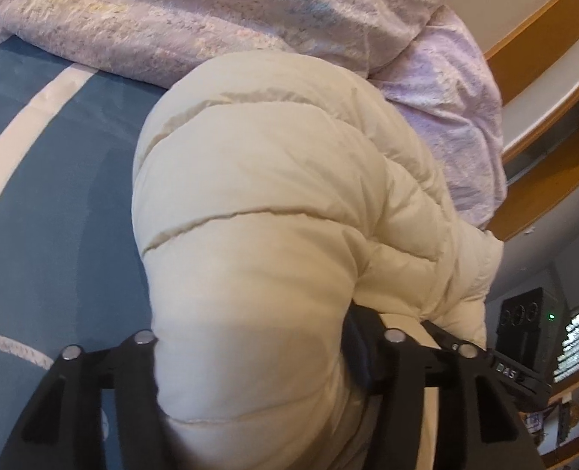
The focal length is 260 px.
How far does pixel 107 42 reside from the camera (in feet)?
0.418

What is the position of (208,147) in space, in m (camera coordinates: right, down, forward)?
(-0.023, -0.025, 0.069)

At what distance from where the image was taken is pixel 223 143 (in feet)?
0.226

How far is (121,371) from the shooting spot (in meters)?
0.059

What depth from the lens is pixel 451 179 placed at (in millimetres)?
360

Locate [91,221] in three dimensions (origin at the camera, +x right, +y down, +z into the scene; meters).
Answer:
(-0.105, -0.006, 0.111)

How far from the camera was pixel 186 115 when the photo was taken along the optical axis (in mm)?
78

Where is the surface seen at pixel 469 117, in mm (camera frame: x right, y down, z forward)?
(296, -183, 320)

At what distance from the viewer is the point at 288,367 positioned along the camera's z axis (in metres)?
0.061

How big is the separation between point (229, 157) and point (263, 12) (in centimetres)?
20.8

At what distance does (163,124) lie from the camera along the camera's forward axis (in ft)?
0.263

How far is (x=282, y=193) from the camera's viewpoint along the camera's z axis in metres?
0.067

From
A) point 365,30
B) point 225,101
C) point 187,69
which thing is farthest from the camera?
point 365,30

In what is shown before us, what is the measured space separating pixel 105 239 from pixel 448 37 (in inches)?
17.96

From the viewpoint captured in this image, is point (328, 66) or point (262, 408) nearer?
point (262, 408)

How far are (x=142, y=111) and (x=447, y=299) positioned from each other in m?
0.273

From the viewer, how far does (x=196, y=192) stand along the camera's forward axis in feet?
0.213

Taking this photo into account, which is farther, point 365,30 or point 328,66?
point 365,30

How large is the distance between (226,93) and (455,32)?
397 mm

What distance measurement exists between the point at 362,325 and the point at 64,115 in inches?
8.47

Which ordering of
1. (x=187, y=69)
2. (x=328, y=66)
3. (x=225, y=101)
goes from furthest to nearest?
(x=187, y=69), (x=328, y=66), (x=225, y=101)

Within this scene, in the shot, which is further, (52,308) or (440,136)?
(440,136)

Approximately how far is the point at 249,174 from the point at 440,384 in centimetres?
9.6
